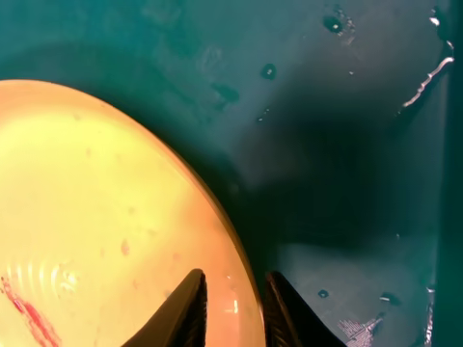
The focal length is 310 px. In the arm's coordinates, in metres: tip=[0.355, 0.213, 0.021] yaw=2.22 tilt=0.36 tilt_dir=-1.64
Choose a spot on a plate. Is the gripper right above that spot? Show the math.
Plate: pixel (72, 212)
Going straight down, the gripper lands at: (247, 260)
Offset right in the image ~ -0.075 m
Offset up in the image ~ 0.010 m
Image right, in the arm's axes = (cos(yaw), sin(yaw)) = (cos(2.22), sin(2.22)) = (-0.605, 0.797)
Image up, in the arm's axes = (-sin(yaw), cos(yaw)) = (-0.797, -0.605)
Move = offset right * image right + offset up * image up = -0.075 * (-0.605, 0.797) + 0.010 * (-0.797, -0.605) = (0.037, -0.066) m
Goal = tip + move = (0.355, 0.213) + (0.037, -0.066) = (0.392, 0.147) m
Length of the move = sqrt(0.037**2 + (-0.066)**2) = 0.076 m
Lined up (within 0.02 m)? 0.076 >= 0.02, so no
